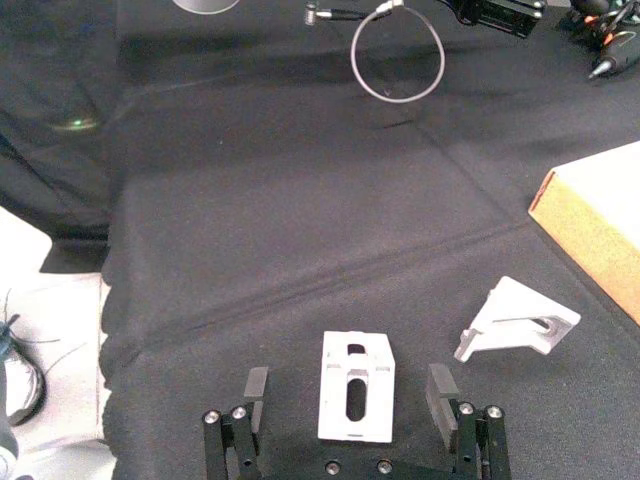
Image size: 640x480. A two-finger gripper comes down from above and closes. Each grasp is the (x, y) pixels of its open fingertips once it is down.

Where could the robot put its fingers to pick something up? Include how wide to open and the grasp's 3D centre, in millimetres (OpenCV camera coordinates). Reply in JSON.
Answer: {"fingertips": [[480, 285], [512, 362]], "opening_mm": 47, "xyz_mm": [98, 45, 219]}

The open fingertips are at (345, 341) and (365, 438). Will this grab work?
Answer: No

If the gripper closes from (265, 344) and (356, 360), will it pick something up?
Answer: No

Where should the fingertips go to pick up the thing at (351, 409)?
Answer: [[301, 377], [409, 384]]

